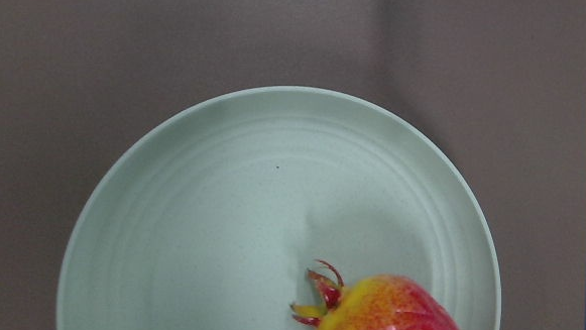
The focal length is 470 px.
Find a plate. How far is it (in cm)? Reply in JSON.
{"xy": [197, 235], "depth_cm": 25.6}
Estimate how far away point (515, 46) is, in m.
0.288
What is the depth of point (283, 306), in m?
0.262
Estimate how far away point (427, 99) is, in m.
0.280
